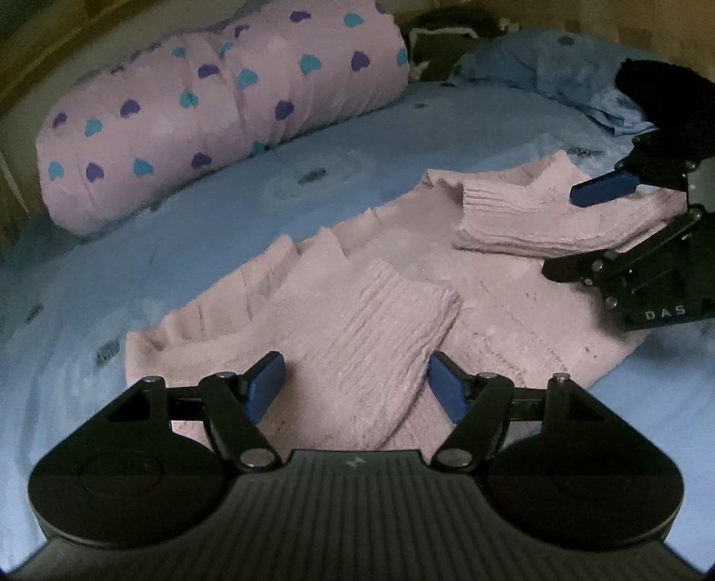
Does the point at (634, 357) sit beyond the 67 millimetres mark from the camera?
yes
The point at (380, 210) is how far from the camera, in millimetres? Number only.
324
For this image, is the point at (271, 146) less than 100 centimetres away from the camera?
yes
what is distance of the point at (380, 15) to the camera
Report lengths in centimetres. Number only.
54.3
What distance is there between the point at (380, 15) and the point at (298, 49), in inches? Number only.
7.9
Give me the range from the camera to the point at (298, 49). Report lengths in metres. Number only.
0.525
